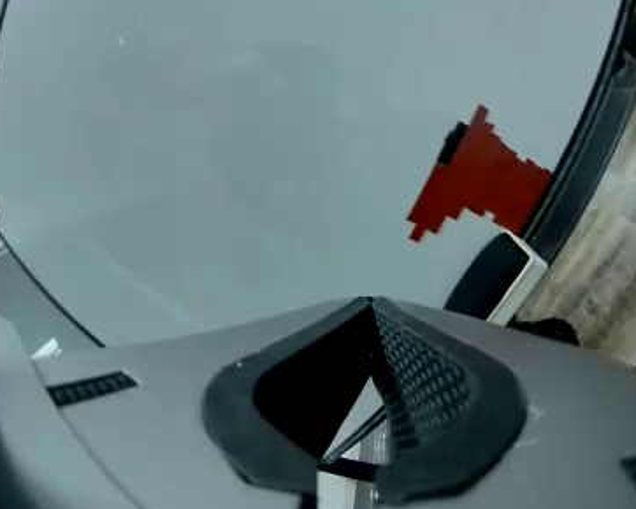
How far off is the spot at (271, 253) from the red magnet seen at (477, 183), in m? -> 0.181 metres
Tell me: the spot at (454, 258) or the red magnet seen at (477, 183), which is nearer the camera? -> the red magnet seen at (477, 183)
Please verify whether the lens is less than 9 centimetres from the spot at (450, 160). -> no
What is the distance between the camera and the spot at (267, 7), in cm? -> 14.0 centimetres
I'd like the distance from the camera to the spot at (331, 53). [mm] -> 149 millimetres
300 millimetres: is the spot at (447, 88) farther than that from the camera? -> no
